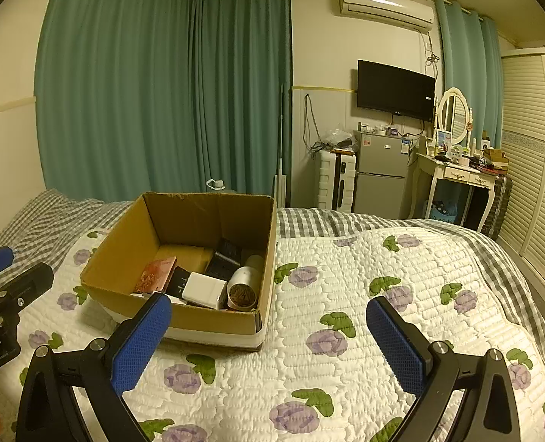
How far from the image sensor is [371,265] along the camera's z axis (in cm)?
33.1

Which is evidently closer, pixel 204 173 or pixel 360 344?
pixel 360 344

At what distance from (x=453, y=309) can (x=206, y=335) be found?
322 millimetres

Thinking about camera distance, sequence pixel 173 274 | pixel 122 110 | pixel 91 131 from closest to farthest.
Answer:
pixel 173 274 < pixel 91 131 < pixel 122 110

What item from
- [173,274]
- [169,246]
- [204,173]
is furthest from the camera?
[204,173]

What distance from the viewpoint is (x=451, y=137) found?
148.3 centimetres

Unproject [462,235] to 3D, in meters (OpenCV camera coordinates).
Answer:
(0.351, 0.024, 0.325)

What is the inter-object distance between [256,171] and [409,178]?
4.515ft

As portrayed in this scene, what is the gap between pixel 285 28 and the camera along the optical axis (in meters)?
1.545

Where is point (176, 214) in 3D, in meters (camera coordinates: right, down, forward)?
(-0.154, -0.011, 0.354)

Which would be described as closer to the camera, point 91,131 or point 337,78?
point 91,131

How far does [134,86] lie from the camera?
111.6 centimetres

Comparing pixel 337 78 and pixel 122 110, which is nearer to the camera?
pixel 122 110

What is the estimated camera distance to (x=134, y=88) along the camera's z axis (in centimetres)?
112.2

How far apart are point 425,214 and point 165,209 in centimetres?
184.7

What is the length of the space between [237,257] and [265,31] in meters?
2.177

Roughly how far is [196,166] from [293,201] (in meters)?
0.993

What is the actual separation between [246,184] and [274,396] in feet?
7.006

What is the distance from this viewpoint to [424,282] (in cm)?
27.7

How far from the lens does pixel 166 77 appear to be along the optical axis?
1427 millimetres

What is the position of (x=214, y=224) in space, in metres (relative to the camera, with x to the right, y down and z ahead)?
(-0.091, 0.006, 0.364)

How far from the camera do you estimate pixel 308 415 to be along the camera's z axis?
0.168 metres

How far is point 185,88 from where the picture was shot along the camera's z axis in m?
1.728
